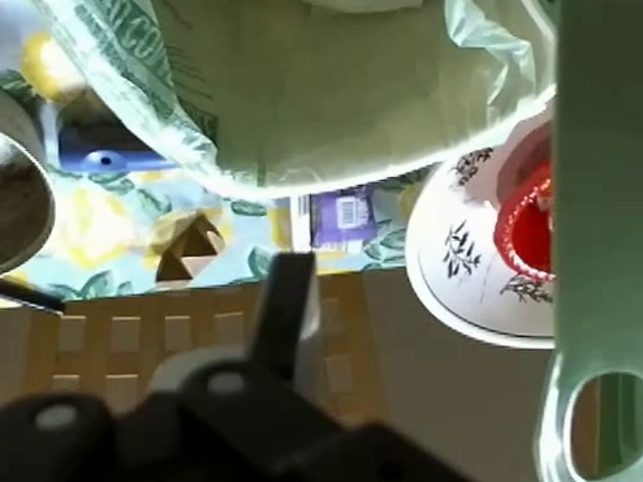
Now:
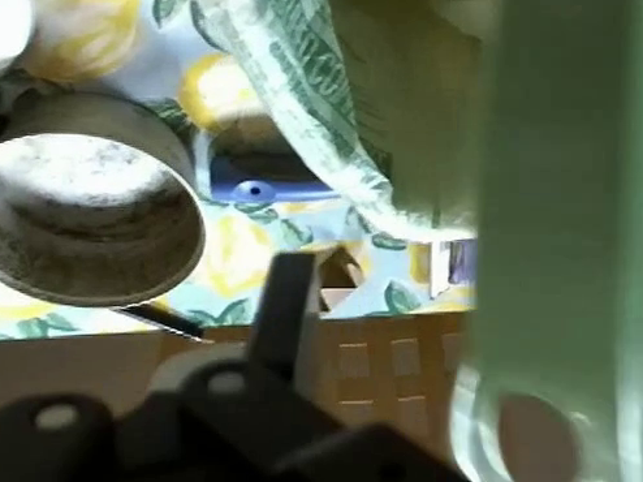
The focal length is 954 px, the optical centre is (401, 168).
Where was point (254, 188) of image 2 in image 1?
[104, 158]
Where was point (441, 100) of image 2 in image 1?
[272, 63]
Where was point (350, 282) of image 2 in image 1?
[211, 249]
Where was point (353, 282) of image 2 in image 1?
[213, 249]
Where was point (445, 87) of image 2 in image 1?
[276, 51]
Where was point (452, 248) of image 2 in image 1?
[310, 211]
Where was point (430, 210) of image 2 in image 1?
[255, 169]
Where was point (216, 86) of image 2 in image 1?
[60, 56]
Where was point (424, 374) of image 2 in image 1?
hidden
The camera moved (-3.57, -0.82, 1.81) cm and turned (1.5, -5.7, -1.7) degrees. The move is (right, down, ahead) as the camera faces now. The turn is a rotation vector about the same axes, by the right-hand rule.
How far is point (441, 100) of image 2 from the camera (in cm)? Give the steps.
Match in image 1: (272, 63)
Lens distortion: small
With the camera's turn undone = (272, 63) rotated by (-1.5, 5.7, 1.7) degrees = (371, 87)
Parallax in x = 371 − 441 = -70 px
Pixels from centre = 371 − 401 = -30 px
Depth = (focal length × move right − pixels from centre × move ahead) ÷ parallax = (954 × (-3.57) − (-30) × 1.81) ÷ (-70) = (-3405.78 − (-54.3)) ÷ (-70) = -3351.48 ÷ (-70) = 47.9 cm
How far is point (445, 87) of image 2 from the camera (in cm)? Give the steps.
Match in image 1: (276, 51)
Lens distortion: small
With the camera's turn undone = (276, 51) rotated by (-1.5, 5.7, 1.7) degrees = (375, 75)
Parallax in x = 375 − 445 = -70 px
Pixels from centre = 375 − 401 = -26 px
Depth = (focal length × move right − pixels from centre × move ahead) ÷ parallax = (954 × (-3.57) − (-26) × 1.81) ÷ (-70) = (-3405.78 − (-47.06)) ÷ (-70) = -3358.72 ÷ (-70) = 48.0 cm
